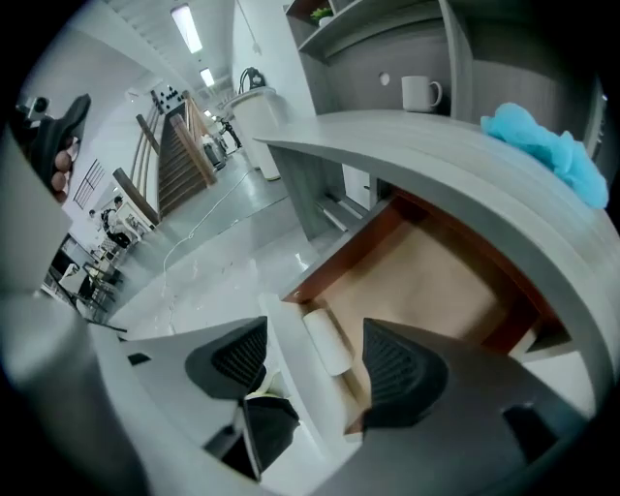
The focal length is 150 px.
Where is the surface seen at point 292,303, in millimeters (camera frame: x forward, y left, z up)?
(209, 34, -84)

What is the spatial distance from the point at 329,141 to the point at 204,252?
3.840 ft

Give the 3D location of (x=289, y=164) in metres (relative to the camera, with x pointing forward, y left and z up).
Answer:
(0.671, 0.127, 0.419)

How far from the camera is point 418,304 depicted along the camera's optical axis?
14.2 cm

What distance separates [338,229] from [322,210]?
0.31 metres

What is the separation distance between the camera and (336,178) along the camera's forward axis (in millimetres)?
836

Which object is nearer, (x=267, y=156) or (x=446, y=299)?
(x=446, y=299)

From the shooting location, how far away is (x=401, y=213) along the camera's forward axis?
171mm

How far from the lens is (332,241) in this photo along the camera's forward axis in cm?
102.5

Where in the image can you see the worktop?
(437, 144)

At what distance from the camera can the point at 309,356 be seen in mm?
154

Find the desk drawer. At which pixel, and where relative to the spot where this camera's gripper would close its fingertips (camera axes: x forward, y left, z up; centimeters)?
[339,260], offset (7.8, -3.9, 3.7)

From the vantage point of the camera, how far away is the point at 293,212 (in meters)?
1.10

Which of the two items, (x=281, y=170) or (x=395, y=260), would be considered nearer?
(x=395, y=260)

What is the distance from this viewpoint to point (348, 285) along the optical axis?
0.20m

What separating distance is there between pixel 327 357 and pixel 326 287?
0.324 feet

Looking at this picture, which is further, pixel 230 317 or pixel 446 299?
pixel 230 317

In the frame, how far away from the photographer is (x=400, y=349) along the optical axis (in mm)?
49

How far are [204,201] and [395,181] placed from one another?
2163mm
